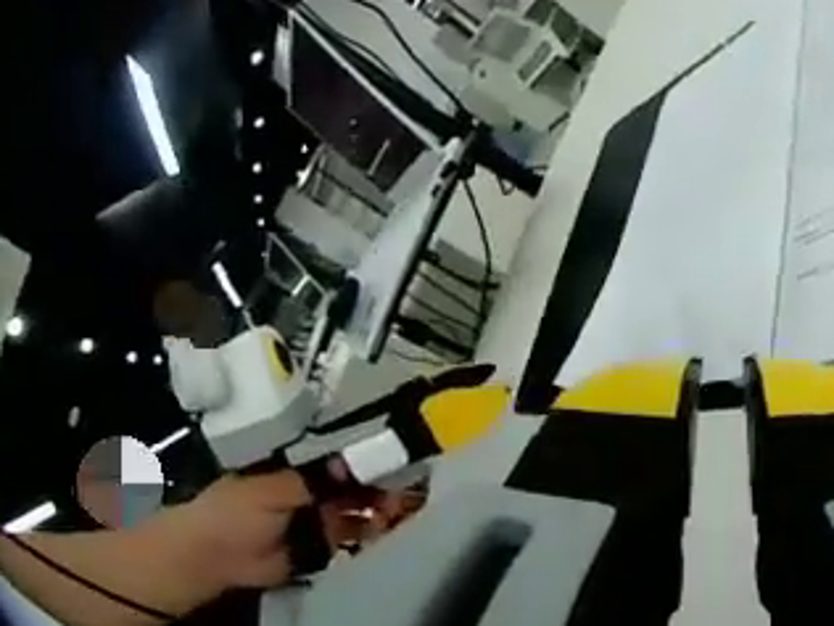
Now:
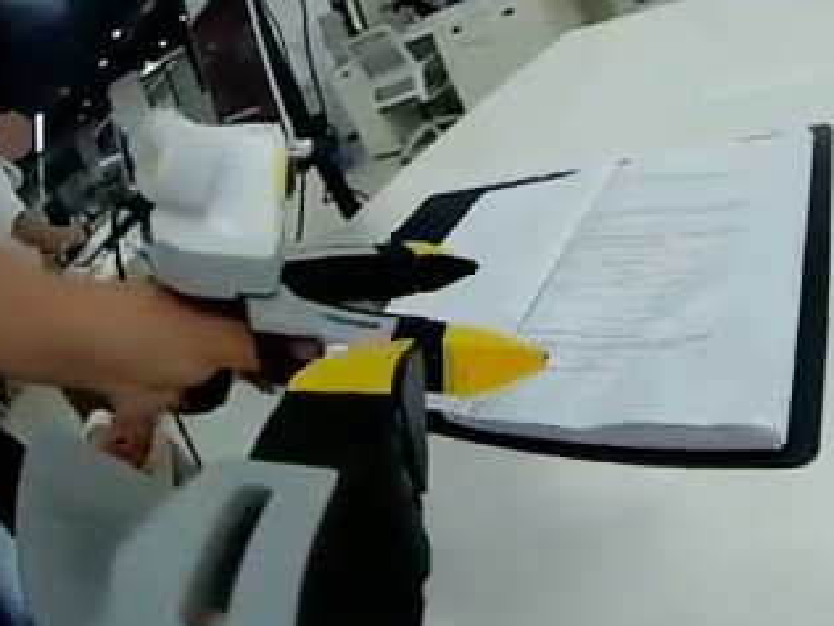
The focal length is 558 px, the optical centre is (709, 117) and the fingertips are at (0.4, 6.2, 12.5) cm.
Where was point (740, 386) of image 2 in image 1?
out of view
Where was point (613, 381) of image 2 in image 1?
out of view
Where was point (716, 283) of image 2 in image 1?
out of view
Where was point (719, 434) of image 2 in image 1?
out of view
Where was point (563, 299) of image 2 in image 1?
[828, 165]
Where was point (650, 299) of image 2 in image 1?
out of view
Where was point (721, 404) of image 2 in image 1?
out of view
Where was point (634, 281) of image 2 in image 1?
out of view
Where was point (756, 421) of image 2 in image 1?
out of view
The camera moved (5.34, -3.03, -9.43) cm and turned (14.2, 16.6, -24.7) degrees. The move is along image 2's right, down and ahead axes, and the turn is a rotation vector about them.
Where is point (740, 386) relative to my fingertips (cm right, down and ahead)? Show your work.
Same point in image 1: out of view, so can't triangulate
Depth ~ 24.9 cm
Right of the camera ~ 1.5 cm
Down from the camera ~ 13.1 cm
Offset = (right, down, depth) - fingertips = (1.5, 13.1, 24.9) - (0.4, 6.2, 12.5) = (1.1, 6.9, 12.4) cm
Between the fingers? no
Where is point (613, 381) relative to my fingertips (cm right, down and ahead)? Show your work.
Same point in image 1: out of view, so can't triangulate
Depth ~ 27.5 cm
Right of the camera ~ -5.2 cm
Down from the camera ~ 14.3 cm
Offset = (right, down, depth) - fingertips = (-5.2, 14.3, 27.5) - (0.4, 6.2, 12.5) = (-5.6, 8.1, 15.0) cm
Between the fingers? no
